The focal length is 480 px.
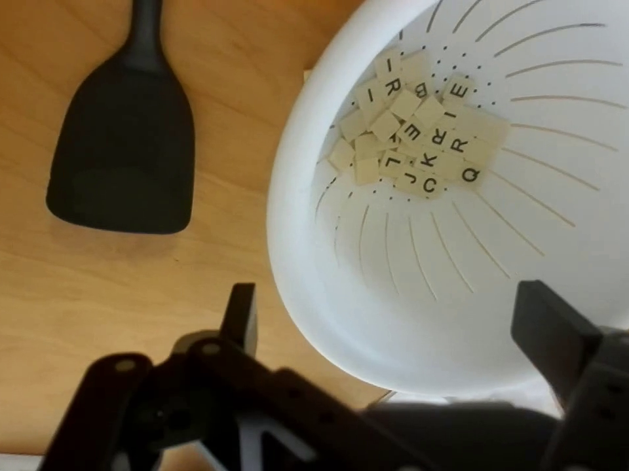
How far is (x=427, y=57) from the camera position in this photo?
0.347 m

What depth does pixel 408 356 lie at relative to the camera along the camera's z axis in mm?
316

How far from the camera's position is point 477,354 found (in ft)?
1.076

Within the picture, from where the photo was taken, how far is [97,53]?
31.6 centimetres

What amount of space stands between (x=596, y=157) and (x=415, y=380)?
0.639 ft

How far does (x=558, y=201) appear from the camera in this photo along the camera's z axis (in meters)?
0.361

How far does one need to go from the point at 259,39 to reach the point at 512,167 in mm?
218

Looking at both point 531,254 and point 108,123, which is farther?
point 531,254

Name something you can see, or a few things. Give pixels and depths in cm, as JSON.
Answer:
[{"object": "spatula", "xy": [127, 156], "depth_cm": 32.1}]

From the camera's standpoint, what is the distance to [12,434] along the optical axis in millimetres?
458

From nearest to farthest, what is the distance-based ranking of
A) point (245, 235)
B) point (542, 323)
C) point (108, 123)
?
point (542, 323) → point (108, 123) → point (245, 235)

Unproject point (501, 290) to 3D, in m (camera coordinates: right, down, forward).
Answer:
(0.138, 0.041, 0.362)

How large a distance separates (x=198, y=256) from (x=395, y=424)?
0.334 meters

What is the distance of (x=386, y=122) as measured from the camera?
36.1 centimetres

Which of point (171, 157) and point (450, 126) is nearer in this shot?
point (171, 157)

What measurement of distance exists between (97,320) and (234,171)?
0.184m

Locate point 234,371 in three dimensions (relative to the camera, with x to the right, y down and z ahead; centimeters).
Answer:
(-1.8, 3.0, 10.5)

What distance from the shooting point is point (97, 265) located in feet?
1.281
